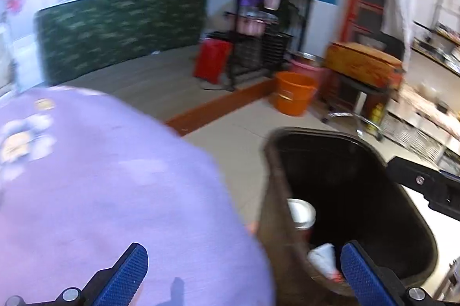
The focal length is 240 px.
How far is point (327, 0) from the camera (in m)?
1.67
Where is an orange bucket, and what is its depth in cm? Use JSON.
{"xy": [295, 92], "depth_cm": 159.4}
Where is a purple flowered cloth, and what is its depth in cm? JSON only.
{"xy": [72, 177], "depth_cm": 20.1}
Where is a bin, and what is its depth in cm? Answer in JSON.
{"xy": [333, 170], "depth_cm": 43.8}
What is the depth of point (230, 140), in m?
1.41
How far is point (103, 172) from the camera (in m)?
0.21
